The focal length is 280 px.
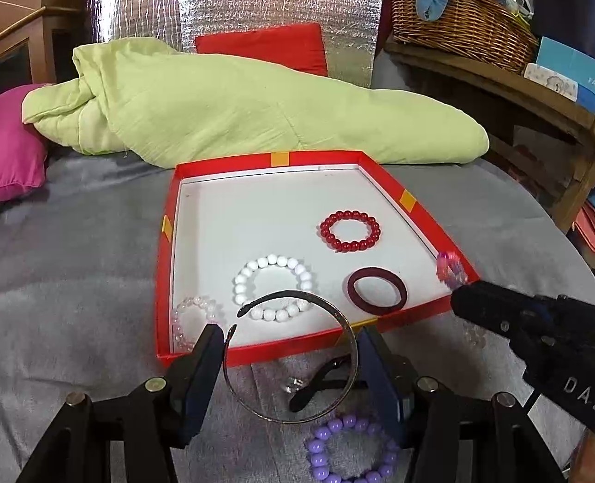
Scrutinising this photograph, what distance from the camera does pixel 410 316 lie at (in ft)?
0.66

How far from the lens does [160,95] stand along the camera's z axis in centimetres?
32.6

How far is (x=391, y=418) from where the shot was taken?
0.235ft

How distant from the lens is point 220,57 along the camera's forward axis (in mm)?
381

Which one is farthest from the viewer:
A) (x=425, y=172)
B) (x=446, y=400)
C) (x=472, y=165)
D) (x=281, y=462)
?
(x=472, y=165)

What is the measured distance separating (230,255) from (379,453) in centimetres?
20.8

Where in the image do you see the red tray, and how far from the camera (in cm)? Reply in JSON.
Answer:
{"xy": [415, 215], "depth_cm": 30.6}

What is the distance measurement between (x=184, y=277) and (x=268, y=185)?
171 millimetres

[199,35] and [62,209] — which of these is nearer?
[62,209]

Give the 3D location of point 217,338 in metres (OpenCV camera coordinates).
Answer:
(-0.033, 0.040, 0.109)

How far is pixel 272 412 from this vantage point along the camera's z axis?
0.520 ft

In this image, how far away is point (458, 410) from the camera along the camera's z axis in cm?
6.0

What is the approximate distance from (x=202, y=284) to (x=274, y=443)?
144 mm

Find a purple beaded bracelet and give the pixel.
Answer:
(351,455)

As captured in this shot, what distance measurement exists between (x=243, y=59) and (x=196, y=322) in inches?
16.03

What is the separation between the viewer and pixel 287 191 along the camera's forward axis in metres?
0.35

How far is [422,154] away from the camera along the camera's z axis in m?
0.45

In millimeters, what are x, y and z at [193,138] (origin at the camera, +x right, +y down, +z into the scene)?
(-149, -152, 371)

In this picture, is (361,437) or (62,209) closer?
(361,437)

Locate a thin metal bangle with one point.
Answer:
(288, 416)
